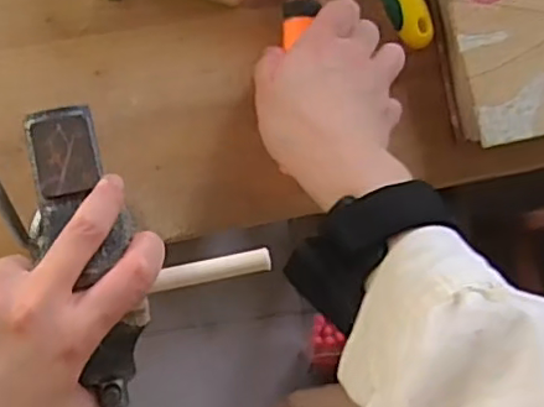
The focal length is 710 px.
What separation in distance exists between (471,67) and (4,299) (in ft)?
0.994

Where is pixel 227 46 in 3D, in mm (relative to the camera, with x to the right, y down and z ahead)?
(-28, -97, 438)

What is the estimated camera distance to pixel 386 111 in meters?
0.410

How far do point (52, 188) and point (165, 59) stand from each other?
0.431ft

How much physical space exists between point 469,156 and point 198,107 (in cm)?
17.4

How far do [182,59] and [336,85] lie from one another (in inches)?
4.27

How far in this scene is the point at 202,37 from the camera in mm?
436

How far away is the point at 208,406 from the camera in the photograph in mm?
1041

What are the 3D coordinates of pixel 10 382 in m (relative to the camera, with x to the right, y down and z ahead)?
(-0.108, 0.075, 0.283)

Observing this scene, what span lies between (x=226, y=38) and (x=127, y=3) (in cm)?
6.5

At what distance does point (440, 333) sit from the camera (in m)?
0.268

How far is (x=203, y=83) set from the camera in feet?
1.423

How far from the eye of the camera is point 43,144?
0.338 m

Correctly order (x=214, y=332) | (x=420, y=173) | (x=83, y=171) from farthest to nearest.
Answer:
(x=214, y=332) > (x=420, y=173) > (x=83, y=171)

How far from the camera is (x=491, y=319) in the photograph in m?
0.261

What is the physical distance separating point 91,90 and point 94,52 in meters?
0.024

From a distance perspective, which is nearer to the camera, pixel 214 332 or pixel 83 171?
pixel 83 171

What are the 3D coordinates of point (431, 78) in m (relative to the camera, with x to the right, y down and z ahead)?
(0.098, -0.079, 0.464)

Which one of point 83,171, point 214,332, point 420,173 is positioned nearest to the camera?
point 83,171

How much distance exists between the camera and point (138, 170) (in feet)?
1.383

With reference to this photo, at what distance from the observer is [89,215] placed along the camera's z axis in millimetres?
309
